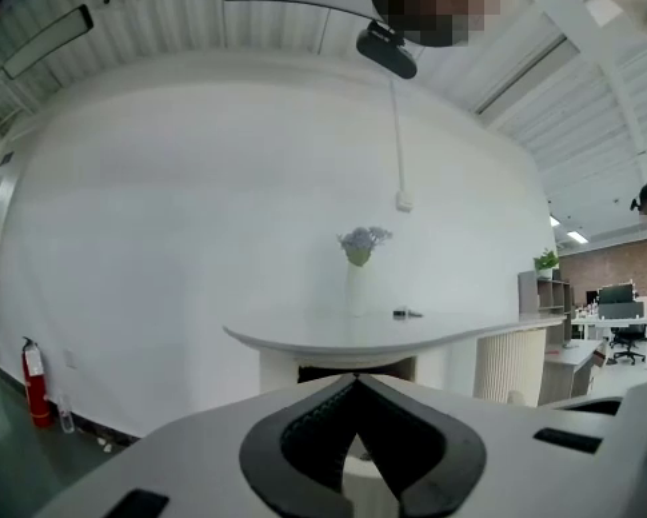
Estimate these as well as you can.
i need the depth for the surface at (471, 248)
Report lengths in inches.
I'd estimate 40.2 in.

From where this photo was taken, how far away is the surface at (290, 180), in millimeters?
The camera is 915 mm from the surface at (290, 180).

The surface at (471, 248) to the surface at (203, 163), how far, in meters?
Approximately 1.526 m.

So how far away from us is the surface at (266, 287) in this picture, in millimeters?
It's about 821 mm away.

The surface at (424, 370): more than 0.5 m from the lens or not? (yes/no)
yes

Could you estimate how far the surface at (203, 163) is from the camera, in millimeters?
Somewhere near 867 mm.

